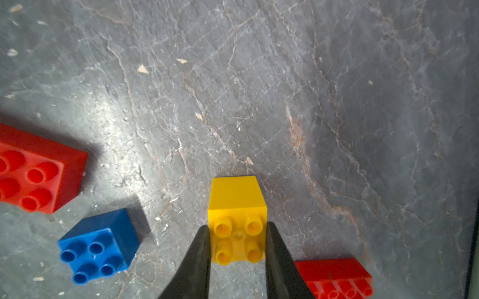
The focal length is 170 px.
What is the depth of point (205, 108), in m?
0.11
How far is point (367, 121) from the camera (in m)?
0.13
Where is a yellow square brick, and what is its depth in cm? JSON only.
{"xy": [237, 209], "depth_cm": 8.9}
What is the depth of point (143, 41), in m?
0.10
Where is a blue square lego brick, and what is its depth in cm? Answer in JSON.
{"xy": [98, 246], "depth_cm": 10.4}
